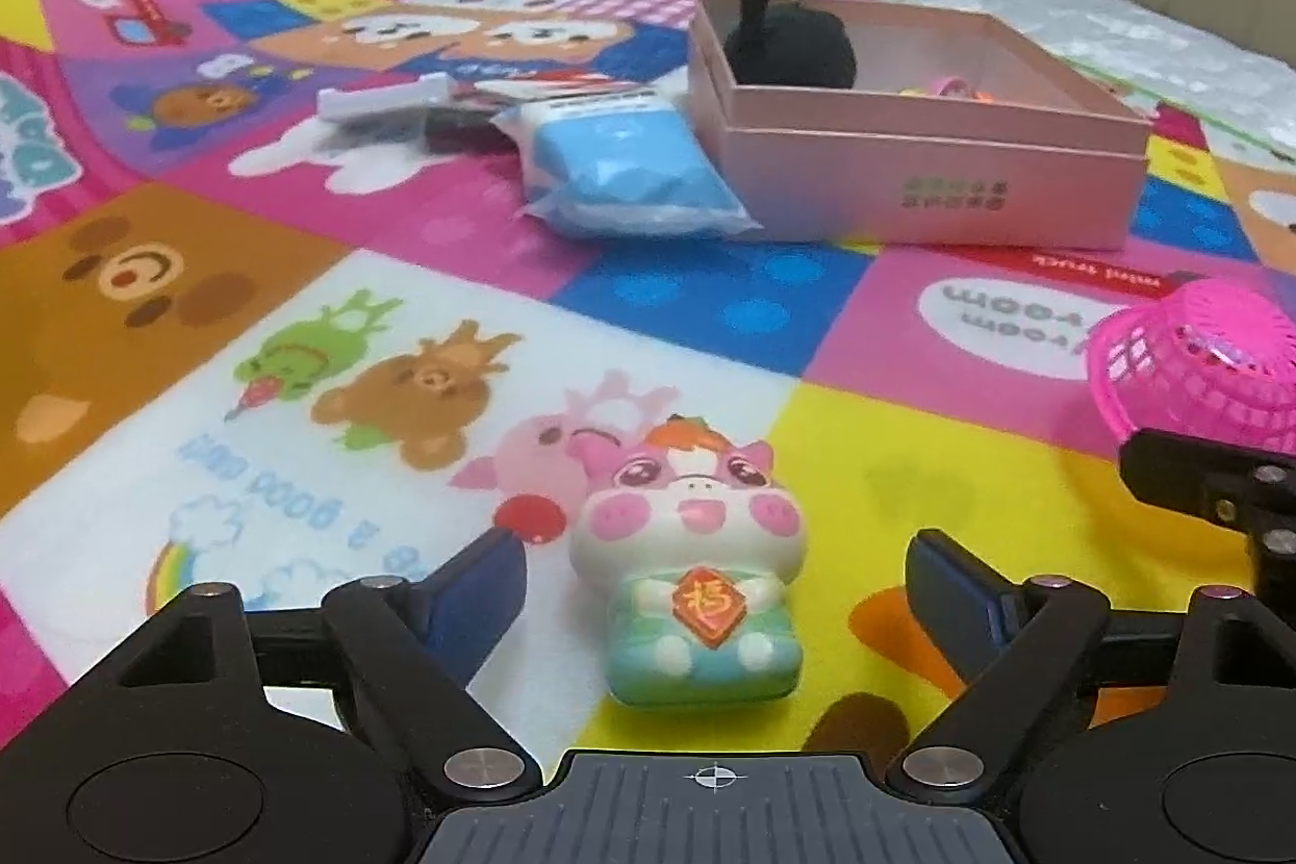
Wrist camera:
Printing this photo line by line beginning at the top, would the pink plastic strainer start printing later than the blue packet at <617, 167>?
yes
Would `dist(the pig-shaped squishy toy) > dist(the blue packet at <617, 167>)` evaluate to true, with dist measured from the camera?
no
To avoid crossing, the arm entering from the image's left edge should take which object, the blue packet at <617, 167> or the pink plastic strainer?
the blue packet
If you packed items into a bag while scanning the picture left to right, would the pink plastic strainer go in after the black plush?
yes
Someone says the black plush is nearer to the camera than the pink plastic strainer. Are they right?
no
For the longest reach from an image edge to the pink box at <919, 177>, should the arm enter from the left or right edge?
left
